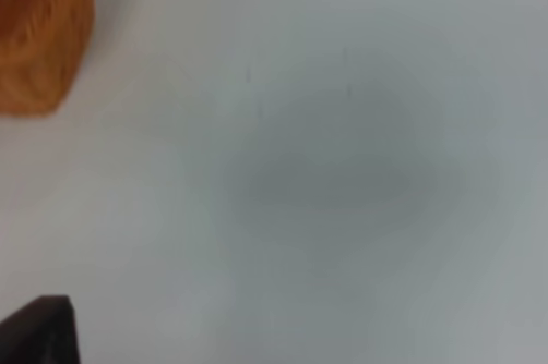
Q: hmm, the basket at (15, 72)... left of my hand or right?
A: Left for the basket.
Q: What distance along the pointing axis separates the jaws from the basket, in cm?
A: 32.0cm more.
